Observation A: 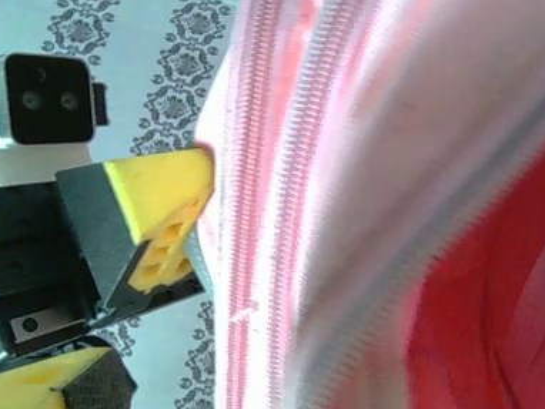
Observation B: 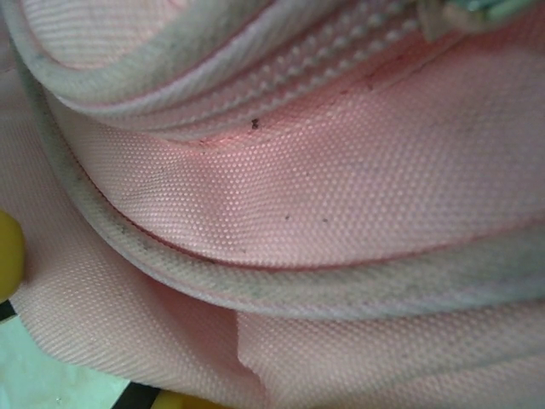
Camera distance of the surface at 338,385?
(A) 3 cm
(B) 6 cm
B
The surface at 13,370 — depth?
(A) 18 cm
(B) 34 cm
A
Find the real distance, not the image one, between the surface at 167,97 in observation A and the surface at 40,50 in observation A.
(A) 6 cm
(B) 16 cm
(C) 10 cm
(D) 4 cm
B
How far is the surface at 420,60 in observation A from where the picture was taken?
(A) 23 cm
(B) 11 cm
B
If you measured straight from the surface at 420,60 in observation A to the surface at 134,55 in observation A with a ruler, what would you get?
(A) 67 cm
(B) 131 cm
A
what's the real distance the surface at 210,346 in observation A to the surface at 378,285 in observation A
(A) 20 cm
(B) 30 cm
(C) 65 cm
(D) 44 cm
C
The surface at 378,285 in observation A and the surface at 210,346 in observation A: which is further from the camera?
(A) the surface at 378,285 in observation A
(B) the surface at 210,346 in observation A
B
